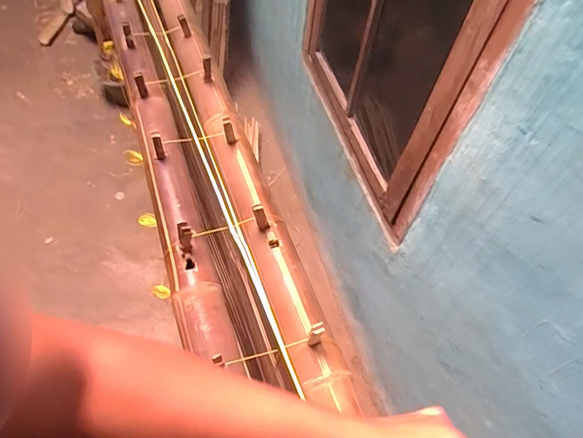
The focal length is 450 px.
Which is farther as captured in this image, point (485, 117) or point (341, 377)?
point (485, 117)

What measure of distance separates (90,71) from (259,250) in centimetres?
169.2

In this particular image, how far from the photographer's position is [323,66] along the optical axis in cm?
125.9

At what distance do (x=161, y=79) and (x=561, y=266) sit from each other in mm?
725

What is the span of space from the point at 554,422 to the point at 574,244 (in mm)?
262

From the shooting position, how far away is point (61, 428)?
34.1 cm

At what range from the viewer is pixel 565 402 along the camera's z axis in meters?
0.60

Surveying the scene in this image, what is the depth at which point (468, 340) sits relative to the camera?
0.80 m

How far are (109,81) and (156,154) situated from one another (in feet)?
4.47

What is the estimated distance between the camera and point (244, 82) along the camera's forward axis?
84.41 inches

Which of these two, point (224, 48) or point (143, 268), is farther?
point (224, 48)

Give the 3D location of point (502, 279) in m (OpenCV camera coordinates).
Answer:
(0.305, 0.088, 0.671)

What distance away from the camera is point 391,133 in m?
2.46

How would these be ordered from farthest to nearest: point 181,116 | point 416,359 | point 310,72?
point 310,72, point 416,359, point 181,116

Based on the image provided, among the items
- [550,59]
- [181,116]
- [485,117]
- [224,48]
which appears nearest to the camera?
[550,59]

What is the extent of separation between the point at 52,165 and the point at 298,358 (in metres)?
1.53

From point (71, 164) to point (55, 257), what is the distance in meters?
0.40

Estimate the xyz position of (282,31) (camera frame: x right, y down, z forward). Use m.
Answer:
(-0.037, -0.696, 1.654)

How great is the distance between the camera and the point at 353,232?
4.157 ft

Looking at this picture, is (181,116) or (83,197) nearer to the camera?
(181,116)

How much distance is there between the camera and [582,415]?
57.6 centimetres

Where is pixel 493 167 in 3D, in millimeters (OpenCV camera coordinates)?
(278, -71, 639)

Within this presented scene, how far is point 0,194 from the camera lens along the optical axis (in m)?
1.70
